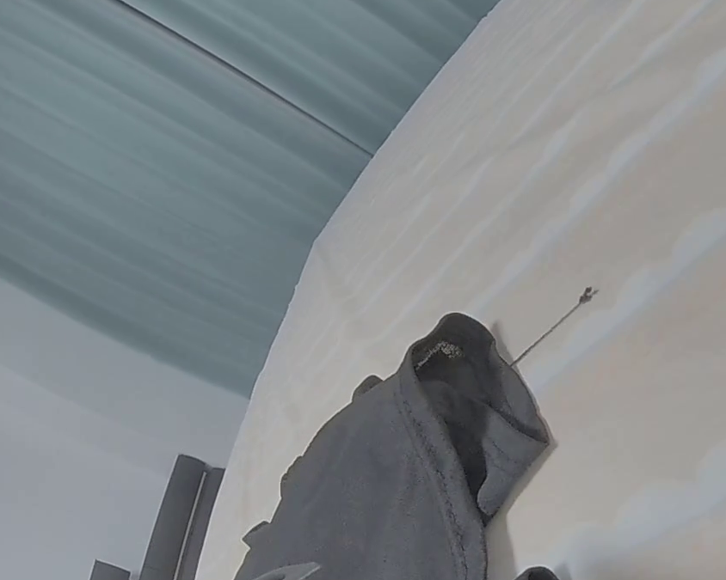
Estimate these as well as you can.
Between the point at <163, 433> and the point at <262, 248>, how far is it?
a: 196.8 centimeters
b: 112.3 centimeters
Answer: b
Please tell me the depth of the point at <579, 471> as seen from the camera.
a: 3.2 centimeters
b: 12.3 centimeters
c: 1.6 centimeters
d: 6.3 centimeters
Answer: b
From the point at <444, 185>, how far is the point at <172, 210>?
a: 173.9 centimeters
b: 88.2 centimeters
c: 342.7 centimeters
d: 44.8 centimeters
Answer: a
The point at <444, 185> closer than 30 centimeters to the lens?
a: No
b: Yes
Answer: a
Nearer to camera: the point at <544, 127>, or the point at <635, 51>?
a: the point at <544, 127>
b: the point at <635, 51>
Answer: b
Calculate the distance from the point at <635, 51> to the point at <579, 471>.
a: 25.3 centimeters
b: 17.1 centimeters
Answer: a
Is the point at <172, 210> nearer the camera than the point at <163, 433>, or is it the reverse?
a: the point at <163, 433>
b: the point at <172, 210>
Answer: b
